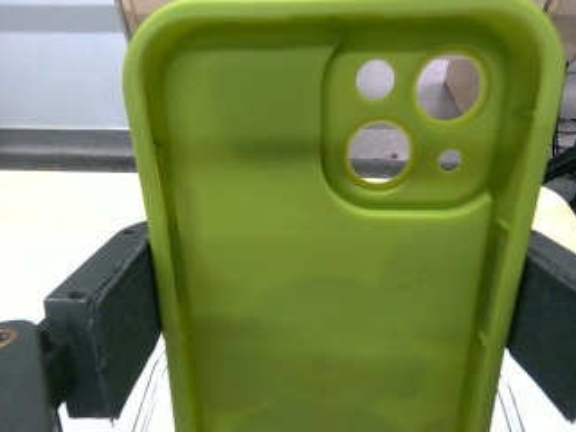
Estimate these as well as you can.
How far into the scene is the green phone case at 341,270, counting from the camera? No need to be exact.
8 cm

